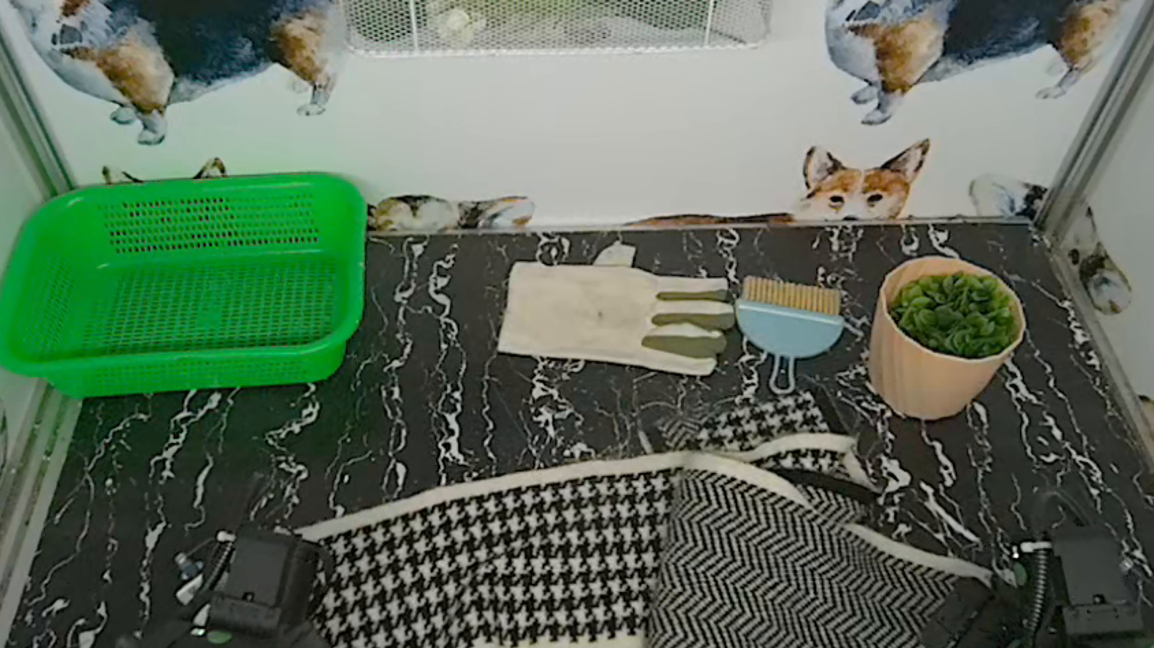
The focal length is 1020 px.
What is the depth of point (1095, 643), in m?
0.610
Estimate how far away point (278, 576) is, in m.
0.716
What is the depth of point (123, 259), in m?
1.208
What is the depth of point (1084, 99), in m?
1.148
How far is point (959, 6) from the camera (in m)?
1.070
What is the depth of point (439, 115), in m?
1.145
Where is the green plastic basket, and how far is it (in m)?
(103, 286), 1.185 m
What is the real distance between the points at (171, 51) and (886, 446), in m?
0.850
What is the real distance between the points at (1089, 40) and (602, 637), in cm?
81.4
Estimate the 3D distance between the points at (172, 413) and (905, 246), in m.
0.866
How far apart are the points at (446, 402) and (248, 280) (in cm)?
29.5
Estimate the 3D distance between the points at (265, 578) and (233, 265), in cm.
58.2
